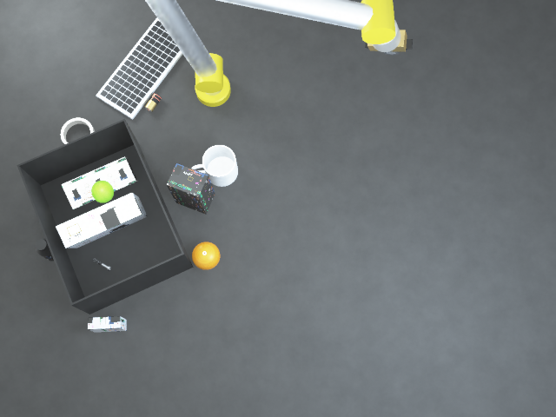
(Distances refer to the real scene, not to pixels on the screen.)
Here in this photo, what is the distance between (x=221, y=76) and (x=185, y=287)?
1.902ft

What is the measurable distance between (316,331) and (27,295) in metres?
0.781

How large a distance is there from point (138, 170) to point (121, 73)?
300 millimetres

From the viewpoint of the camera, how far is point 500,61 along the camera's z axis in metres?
2.131

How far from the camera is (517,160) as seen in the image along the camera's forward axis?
6.721 feet

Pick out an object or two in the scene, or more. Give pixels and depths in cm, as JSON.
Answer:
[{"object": "box", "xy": [107, 324], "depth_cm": 187.7}]

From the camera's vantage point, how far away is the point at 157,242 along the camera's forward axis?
200.3cm

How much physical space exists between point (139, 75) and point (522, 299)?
4.048ft

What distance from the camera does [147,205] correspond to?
2.032 meters

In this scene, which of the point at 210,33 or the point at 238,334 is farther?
the point at 210,33

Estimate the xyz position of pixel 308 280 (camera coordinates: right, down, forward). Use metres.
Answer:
(0.083, 0.192, 1.970)

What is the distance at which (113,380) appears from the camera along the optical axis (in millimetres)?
1909

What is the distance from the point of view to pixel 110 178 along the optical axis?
197.9 cm

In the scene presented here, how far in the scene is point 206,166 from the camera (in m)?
2.035

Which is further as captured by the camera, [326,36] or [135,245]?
[326,36]

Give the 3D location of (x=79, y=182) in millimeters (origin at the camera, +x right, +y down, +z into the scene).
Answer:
(-532, -69, 1969)

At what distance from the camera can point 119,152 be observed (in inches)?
81.73
